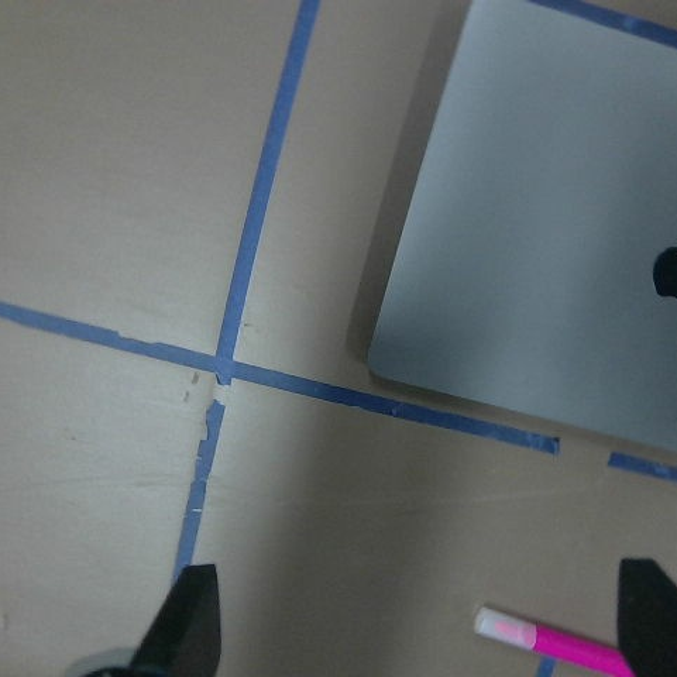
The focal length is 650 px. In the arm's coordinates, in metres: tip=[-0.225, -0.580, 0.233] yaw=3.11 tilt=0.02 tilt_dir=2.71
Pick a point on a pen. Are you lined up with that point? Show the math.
Pen: pixel (550, 642)
Spot straight below the gripper: (378, 391)
Offset right in the image ≈ 0.104 m
Offset up in the image ≈ -0.164 m
Image right, in the arm's axes = (cos(yaw), sin(yaw)) = (cos(3.11), sin(3.11)) = (-1.000, 0.032)
Image up, in the arm's axes = (-sin(yaw), cos(yaw)) = (-0.032, -1.000)
Move = offset right · image right + offset up · image up = 0.104 · (-1.000, 0.032) + (-0.164) · (-0.032, -1.000) = (-0.099, 0.167) m
Target = tip + move = (-0.225, -0.580) + (-0.099, 0.167) = (-0.324, -0.413) m
Length of the move = √((-0.099)² + 0.167²) = 0.194 m
Lined up (within 0.02 m)? 0.194 ≥ 0.02, so no
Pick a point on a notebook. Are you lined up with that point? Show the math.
Notebook: pixel (614, 240)
Spot straight below the gripper: (378, 391)
Offset right in the image ≈ 0.133 m
Offset up in the image ≈ 0.084 m
Image right, in the arm's axes = (cos(yaw), sin(yaw)) = (cos(3.11), sin(3.11)) = (-1.000, 0.032)
Image up, in the arm's axes = (-sin(yaw), cos(yaw)) = (-0.032, -1.000)
Move = offset right · image right + offset up · image up = 0.133 · (-1.000, 0.032) + 0.084 · (-0.032, -1.000) = (-0.136, -0.080) m
Target = tip + move = (-0.225, -0.580) + (-0.136, -0.080) = (-0.361, -0.660) m
Length of the move = √((-0.136)² + (-0.080)²) = 0.158 m
Lined up (within 0.02 m)? 0.158 ≥ 0.02, so no
